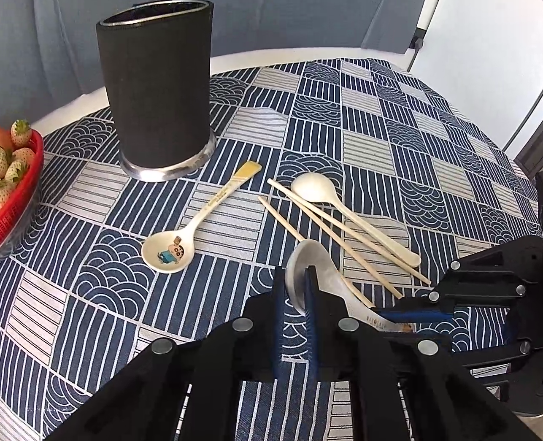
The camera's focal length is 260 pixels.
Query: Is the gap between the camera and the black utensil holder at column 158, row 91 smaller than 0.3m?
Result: yes
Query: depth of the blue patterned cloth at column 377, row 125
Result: around 0.360m
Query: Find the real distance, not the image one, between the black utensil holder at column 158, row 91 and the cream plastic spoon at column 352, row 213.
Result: around 0.210m
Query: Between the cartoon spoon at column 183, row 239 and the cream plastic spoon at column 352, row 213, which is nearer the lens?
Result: the cartoon spoon
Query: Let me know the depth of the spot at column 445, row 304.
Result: around 0.132m
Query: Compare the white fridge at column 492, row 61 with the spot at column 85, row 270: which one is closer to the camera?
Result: the spot at column 85, row 270
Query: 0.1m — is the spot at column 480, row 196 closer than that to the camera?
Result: no
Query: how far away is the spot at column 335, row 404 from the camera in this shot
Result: around 0.153m
